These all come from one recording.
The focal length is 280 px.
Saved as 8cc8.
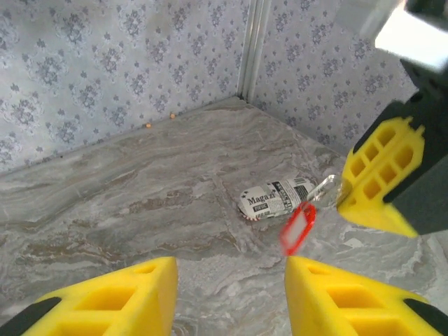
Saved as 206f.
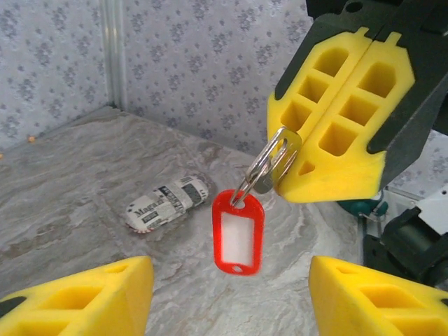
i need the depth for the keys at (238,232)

around 4.3 inches

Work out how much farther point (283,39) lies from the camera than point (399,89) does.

around 20.7 inches

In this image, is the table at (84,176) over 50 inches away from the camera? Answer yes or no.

no

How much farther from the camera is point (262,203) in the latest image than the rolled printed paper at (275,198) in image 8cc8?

2.9 inches

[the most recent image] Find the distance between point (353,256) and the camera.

around 19.2 inches

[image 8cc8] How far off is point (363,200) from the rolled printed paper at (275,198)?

around 13.4 inches

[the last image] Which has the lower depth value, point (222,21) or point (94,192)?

point (94,192)

